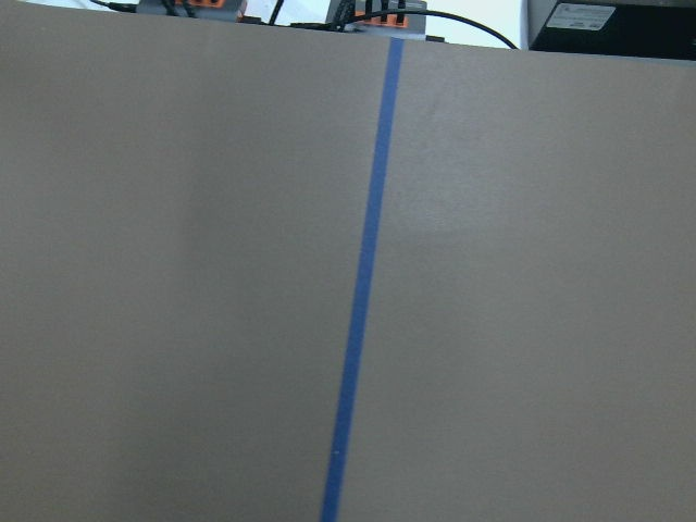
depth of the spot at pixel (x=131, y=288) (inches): 12.8
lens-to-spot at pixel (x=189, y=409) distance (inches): 12.2
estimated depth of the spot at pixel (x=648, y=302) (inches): 13.1
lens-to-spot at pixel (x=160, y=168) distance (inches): 13.5
